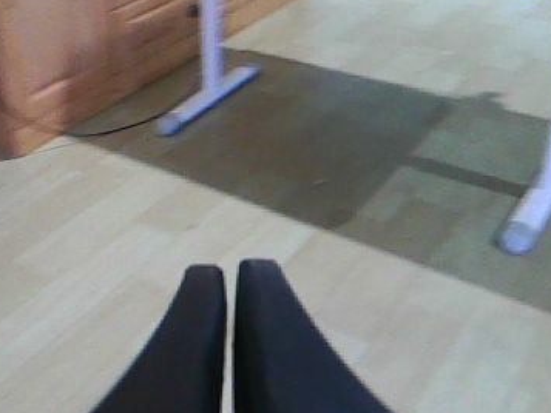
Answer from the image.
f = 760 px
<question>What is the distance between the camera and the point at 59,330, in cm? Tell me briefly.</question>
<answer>The camera sees the point at 59,330 at a depth of 141.5 cm.</answer>
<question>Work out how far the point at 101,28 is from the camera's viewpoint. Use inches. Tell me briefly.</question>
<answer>The depth of the point at 101,28 is 79.1 in.</answer>
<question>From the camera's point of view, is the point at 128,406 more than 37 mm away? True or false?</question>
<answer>True</answer>
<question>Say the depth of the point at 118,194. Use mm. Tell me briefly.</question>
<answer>Along the camera's viewing axis, the point at 118,194 is 1776 mm out.</answer>
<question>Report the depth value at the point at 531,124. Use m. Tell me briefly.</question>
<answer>Measured from the camera, the point at 531,124 is 2.091 m away.</answer>
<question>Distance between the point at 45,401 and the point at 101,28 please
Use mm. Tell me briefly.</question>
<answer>The straight-line distance between the point at 45,401 and the point at 101,28 is 1086 mm.</answer>
